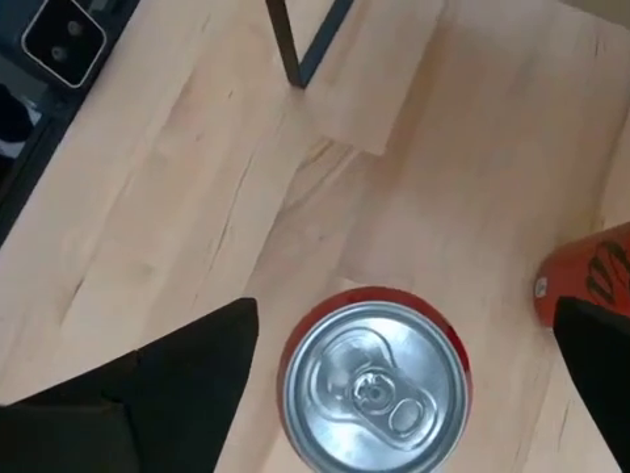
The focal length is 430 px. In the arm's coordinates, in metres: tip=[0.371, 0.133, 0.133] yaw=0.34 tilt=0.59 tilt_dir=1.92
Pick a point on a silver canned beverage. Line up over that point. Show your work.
Silver canned beverage: pixel (376, 388)
Spot straight below the gripper: (404, 314)
Gap right in the picture ≈ -0.009 m
Gap up in the picture ≈ -0.021 m
Picture right, in the arm's axes = (cos(yaw), sin(yaw)) = (cos(0.34), sin(0.34)) = (0.943, 0.333)
Picture up, in the arm's axes = (-sin(yaw), cos(yaw)) = (-0.333, 0.943)
Move = gap right × picture right + gap up × picture up = -0.009 × (0.943, 0.333) + (-0.021) × (-0.333, 0.943) = (-0.001, -0.023) m
Target = tip + move = (0.371, 0.133) + (-0.001, -0.023) = (0.370, 0.110) m
Distance to move = √((-0.001)² + (-0.023)²) = 0.023 m
Lined up already (within 0.02 m)? 0.023 ≥ 0.02, so no
